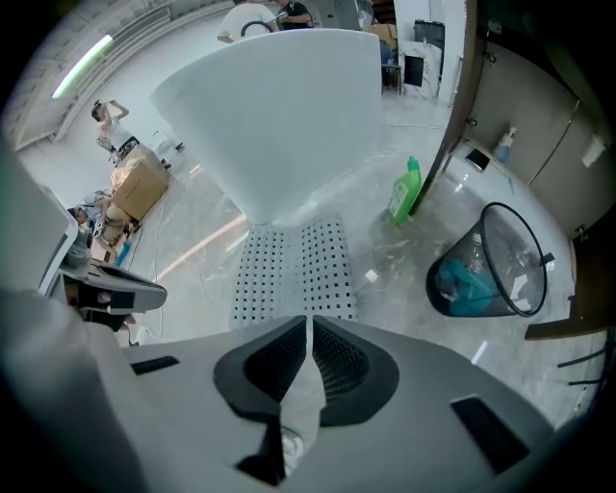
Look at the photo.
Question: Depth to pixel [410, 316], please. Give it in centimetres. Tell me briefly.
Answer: Approximately 34.9 centimeters.

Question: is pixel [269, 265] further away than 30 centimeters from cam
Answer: yes

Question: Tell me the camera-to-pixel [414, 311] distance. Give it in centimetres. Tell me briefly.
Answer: 35.2 centimeters, roughly.

